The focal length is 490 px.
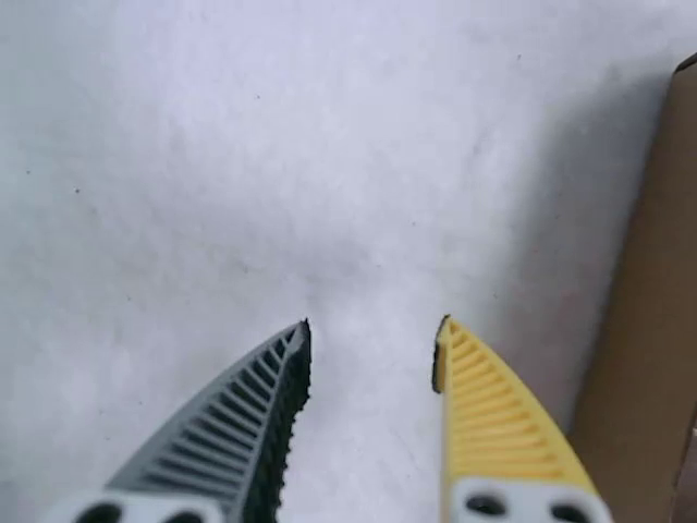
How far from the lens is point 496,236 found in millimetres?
152

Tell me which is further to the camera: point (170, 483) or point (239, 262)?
point (239, 262)

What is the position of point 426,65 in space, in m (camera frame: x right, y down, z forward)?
(0.024, -0.061, 0.152)

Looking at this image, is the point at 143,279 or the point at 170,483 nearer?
the point at 170,483

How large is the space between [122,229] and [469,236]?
0.354 ft

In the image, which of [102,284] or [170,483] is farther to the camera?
[102,284]

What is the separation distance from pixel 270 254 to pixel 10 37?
4.22 inches

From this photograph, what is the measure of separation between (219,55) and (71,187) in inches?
2.44

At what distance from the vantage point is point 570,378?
0.15m

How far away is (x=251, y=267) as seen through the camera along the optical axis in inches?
6.03

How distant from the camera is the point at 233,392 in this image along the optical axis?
0.10 m

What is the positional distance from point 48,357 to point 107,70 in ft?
0.30

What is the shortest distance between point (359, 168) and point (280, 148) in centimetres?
2.5

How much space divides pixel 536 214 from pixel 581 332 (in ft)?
0.13

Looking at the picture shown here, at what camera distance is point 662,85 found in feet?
0.49

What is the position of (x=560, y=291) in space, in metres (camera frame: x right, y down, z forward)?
(0.065, 0.008, 0.152)

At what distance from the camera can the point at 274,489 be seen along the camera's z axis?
90mm

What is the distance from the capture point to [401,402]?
153 millimetres

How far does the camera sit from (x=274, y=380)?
10.8 cm

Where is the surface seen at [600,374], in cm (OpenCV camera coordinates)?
(7.3, 3.2, 14.3)

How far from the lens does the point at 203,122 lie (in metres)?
0.15
